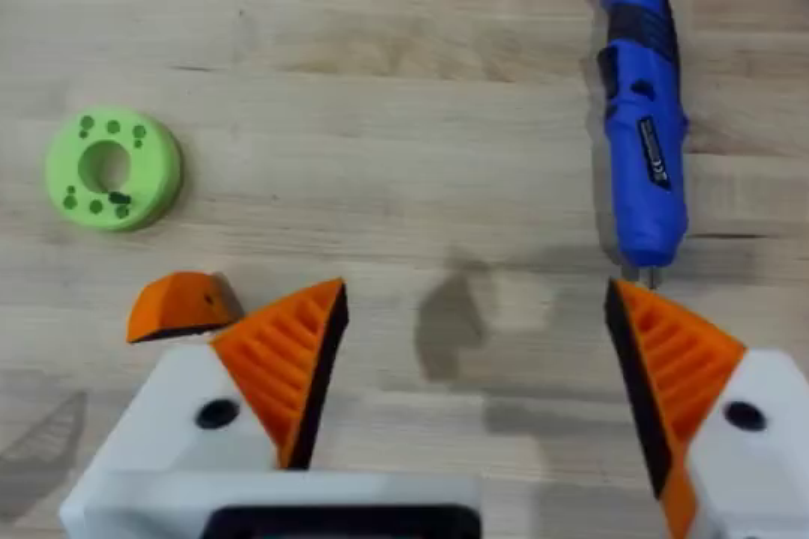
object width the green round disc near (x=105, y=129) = 9 centimeters
